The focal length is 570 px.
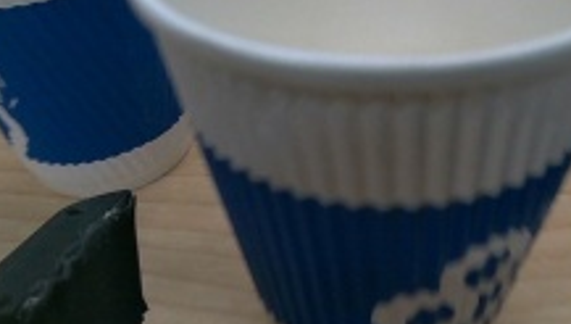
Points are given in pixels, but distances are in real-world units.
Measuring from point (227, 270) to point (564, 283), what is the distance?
0.291 feet

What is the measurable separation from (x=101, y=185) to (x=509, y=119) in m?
0.139

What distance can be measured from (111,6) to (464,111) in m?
0.104

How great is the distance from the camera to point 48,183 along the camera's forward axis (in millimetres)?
183

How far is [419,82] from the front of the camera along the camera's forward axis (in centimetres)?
6.2

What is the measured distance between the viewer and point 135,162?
176mm

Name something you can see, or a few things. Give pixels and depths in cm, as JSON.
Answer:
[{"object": "ribbed blue-and-white paper cup", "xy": [401, 119], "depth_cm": 6.6}]

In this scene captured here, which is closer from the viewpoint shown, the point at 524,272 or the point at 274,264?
the point at 274,264

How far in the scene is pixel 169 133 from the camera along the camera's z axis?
180 mm

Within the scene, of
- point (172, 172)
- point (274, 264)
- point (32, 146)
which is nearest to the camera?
point (274, 264)

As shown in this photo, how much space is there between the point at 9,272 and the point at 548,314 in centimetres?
12.2

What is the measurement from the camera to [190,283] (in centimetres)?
15.5

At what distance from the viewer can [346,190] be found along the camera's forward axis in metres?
0.076

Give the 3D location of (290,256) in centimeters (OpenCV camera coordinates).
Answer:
(0.1, 1.5, 9.3)

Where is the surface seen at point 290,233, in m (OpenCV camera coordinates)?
(0.001, 0.011, 0.088)

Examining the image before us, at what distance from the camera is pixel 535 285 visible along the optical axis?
14.3 cm

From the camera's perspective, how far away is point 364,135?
68 millimetres

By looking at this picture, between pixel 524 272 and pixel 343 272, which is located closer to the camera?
pixel 343 272
